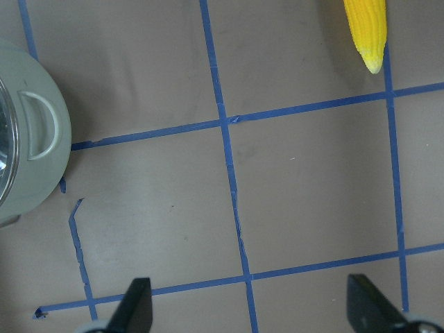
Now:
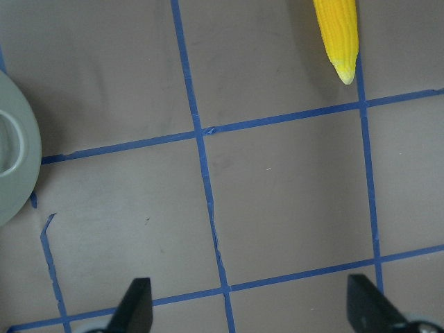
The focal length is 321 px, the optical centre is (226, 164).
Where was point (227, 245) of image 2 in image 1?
[250, 234]
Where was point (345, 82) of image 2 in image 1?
[372, 72]
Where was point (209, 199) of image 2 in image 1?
[232, 187]
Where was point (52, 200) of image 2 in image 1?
[80, 185]
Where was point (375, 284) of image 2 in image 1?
[398, 278]
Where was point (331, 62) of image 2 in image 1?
[358, 50]
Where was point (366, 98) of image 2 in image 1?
[393, 88]
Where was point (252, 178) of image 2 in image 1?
[276, 167]
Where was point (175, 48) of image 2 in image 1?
[201, 37]
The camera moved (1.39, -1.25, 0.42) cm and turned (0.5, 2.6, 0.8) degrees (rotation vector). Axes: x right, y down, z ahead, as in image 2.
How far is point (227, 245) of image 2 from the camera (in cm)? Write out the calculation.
In image 1: (250, 234)
Lens distortion: small
With the camera's turn undone = (250, 234) rotated by (-0.5, -2.6, -0.8) degrees = (236, 237)
Parallax in x = 236 - 227 = 9 px, too small to triangulate
Estimated depth ≈ 47.7 cm
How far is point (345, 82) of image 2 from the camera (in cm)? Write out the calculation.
In image 1: (372, 72)
Lens distortion: small
With the camera's turn undone = (372, 72) rotated by (-0.5, -2.6, -0.8) degrees = (353, 75)
Parallax in x = 353 - 345 = 8 px, too small to triangulate
Estimated depth ≈ 43.0 cm
